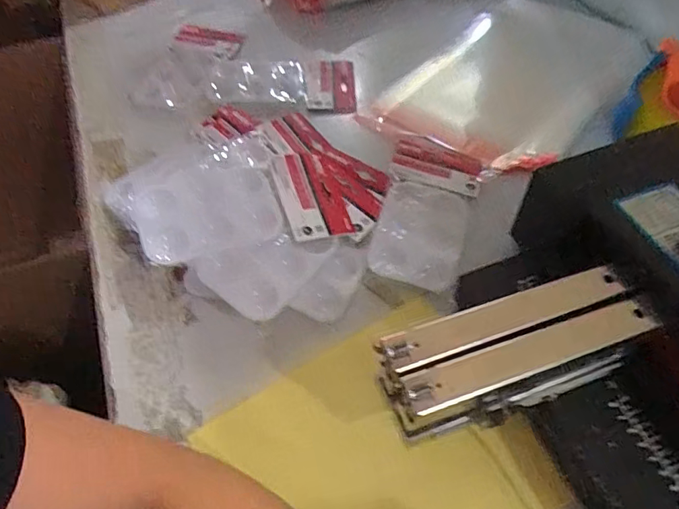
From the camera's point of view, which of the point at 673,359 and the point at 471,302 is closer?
the point at 673,359

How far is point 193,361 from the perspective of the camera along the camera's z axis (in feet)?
1.429

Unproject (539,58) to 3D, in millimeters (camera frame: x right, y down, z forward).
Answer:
(295, -288, 735)

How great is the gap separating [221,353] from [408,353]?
0.631 feet

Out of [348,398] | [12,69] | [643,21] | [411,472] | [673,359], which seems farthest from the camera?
[12,69]

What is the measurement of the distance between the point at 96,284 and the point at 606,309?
0.443 m

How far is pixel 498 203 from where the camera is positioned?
52.4 centimetres

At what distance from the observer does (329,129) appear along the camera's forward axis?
0.624 m

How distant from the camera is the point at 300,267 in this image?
460 millimetres

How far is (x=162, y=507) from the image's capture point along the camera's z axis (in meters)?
0.253

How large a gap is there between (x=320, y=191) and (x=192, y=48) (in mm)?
400

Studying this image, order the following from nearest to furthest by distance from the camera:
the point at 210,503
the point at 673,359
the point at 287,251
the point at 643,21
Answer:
the point at 210,503, the point at 673,359, the point at 287,251, the point at 643,21

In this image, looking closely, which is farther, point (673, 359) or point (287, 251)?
point (287, 251)

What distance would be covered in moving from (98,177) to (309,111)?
265 mm

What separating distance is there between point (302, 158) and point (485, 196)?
0.657 feet

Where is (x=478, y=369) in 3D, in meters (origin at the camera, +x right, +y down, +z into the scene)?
(0.086, 0.071, 0.309)

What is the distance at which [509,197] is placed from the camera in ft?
1.729

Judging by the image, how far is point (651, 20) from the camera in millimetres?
678

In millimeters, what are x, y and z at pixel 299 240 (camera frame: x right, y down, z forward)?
(-38, -14, 468)

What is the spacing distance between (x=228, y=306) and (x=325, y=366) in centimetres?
10.1

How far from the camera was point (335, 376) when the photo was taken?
16.68 inches

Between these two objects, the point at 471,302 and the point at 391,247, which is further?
the point at 391,247

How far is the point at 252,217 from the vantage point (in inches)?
18.06
